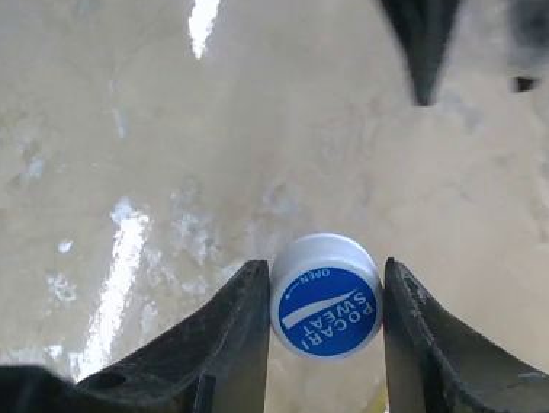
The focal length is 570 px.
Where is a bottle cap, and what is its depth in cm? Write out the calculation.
Location: (326, 290)
Edges: (326, 233), (326, 358)
Apparent size = 358 − 233 = 125 px
True size ≈ 3.1 cm
Depth = focal length × true size / apparent size = 570 × 3.1 / 125 = 14.1 cm
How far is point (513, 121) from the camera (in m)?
0.64
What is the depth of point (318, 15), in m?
0.53
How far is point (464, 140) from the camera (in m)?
0.61
